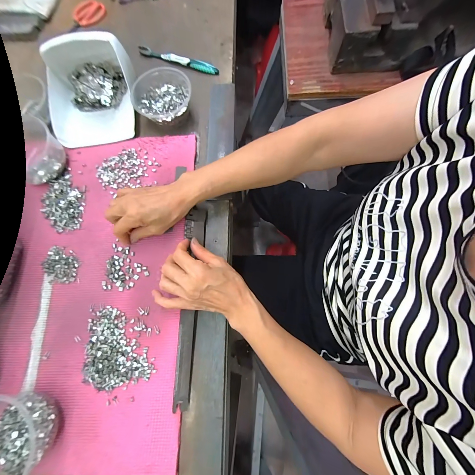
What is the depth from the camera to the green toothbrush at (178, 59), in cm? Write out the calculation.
Opposite edges: (138, 48), (219, 72)
Actual size across the line of sight ≈ 17.6 cm
Apparent size = sqrt((219 - 138)^2 + (72 - 48)^2) = 84 px
Focal length ≈ 210 px
Distance from the camera = focal length * actual size / apparent size = 210 * 17.6 / 84 = 44.0 cm
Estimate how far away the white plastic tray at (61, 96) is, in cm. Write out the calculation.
Opposite edges: (87, 30), (87, 146)
Actual size across the line of sight ≈ 21.2 cm
Apparent size = 146 - 30 = 116 px
Distance from the camera = focal length * actual size / apparent size = 210 * 21.2 / 116 = 38.4 cm
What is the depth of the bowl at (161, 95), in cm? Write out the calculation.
Opposite edges: (131, 95), (191, 95)
Actual size across the line of sight ≈ 11.2 cm
Apparent size = 191 - 131 = 60 px
Distance from the camera = focal length * actual size / apparent size = 210 * 11.2 / 60 = 39.2 cm
